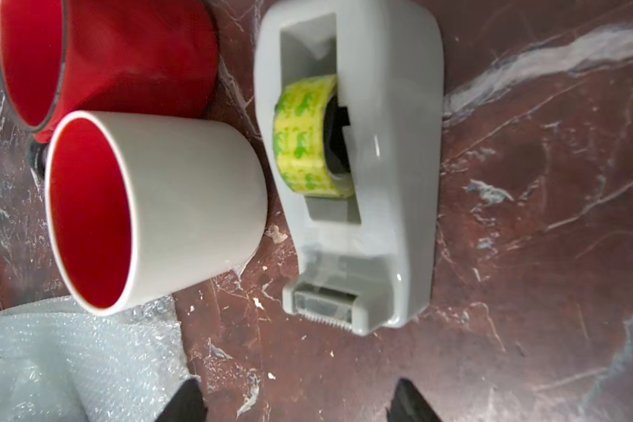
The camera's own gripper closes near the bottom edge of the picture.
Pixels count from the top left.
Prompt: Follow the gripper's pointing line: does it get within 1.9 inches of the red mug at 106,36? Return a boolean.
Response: False

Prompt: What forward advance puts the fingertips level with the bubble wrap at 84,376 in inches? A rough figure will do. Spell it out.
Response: Seven inches

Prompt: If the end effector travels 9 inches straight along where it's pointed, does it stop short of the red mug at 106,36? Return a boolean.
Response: False

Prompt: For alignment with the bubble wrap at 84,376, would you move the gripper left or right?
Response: Left

